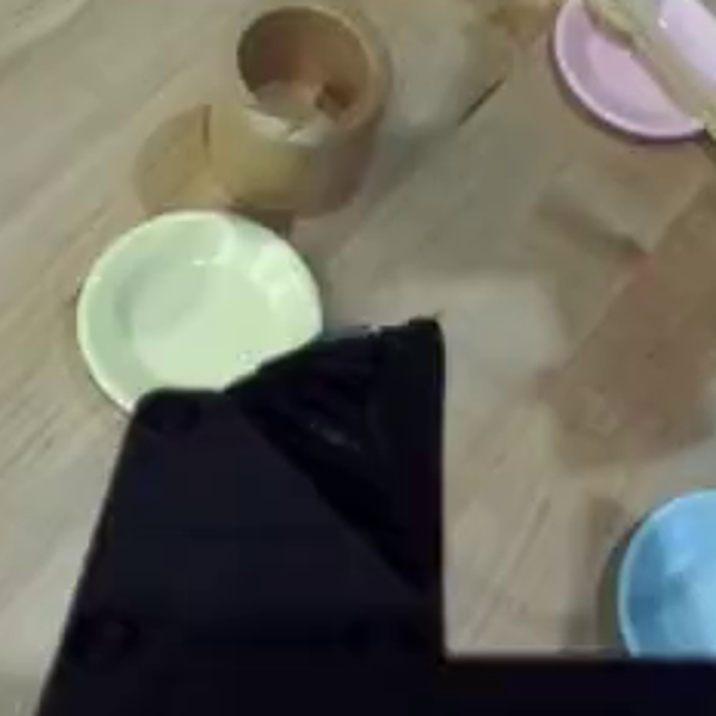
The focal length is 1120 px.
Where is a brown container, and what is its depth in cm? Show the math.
Position in the image: (290, 136)
Edges: (260, 207), (340, 7)
Span in pixels = sqrt((340 - 260)^2 + (207 - 7)^2) = 215 px
Real span ≈ 7.5 cm
Distance = focal length * real span / span in pixels = 1120 * 7.5 / 215 = 39.1 cm
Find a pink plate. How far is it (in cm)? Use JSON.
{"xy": [603, 75], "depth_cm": 46.1}
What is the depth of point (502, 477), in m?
0.387
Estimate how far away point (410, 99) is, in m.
0.442
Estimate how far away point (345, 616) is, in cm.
11.2
